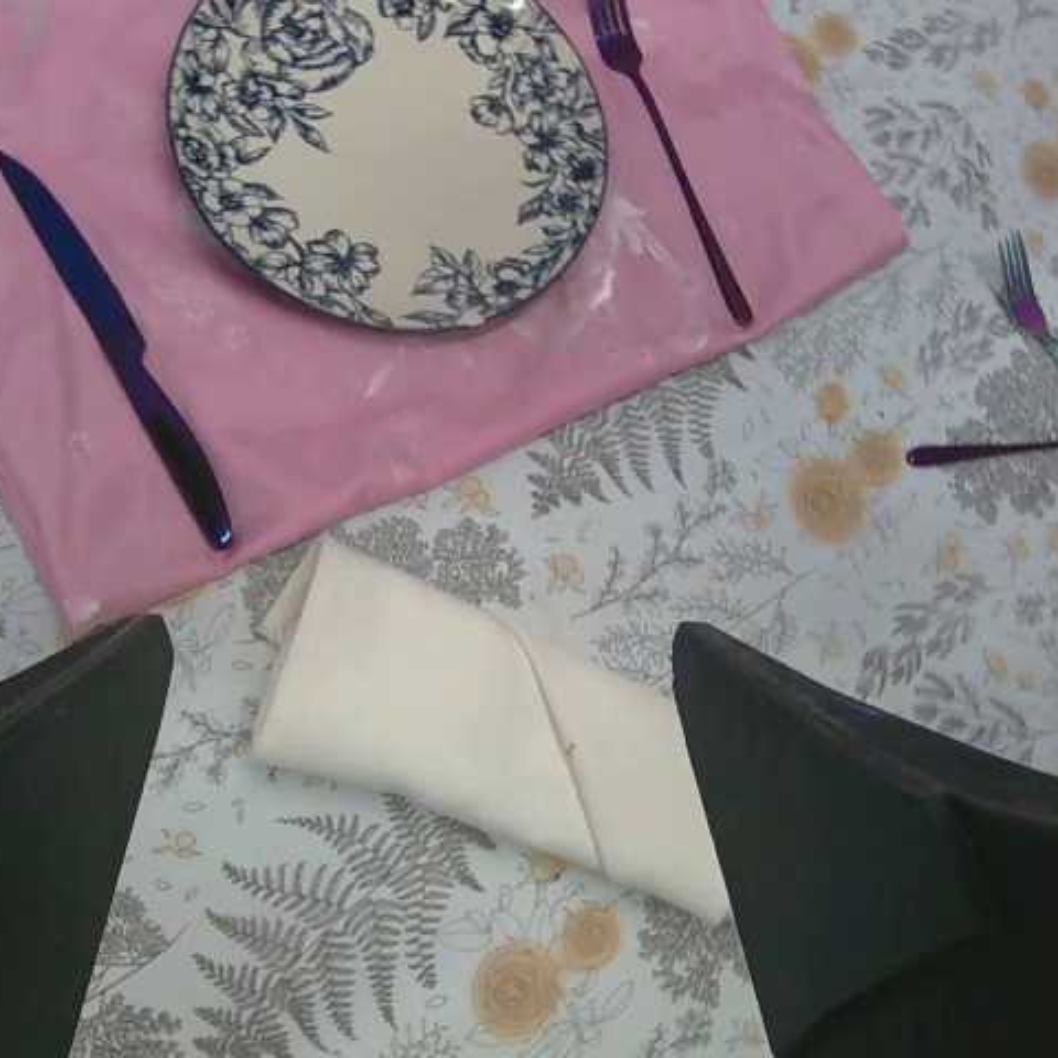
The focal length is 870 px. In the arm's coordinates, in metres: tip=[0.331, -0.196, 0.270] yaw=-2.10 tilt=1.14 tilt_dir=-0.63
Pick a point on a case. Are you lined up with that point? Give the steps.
Case: pixel (466, 730)
Where the gripper would land if lowered vertically: (310, 706)
Error right in the image ≈ 0.065 m
Error up in the image ≈ -0.010 m
Image right, in the arm's axes = (cos(yaw), sin(yaw)) = (cos(-2.10), sin(-2.10)) = (-0.505, -0.863)
Image up, in the arm's axes = (-sin(yaw), cos(yaw)) = (0.863, -0.505)
Move = error right × image right + error up × image up = 0.065 × (-0.505, -0.863) + (-0.010) × (0.863, -0.505) = (-0.041, -0.051) m
Goal = tip + move = (0.331, -0.196) + (-0.041, -0.051) = (0.290, -0.247) m
Length of the move = √((-0.041)² + (-0.051)²) = 0.065 m
Lined up (within 0.02 m)? 0.065 ≥ 0.02, so no
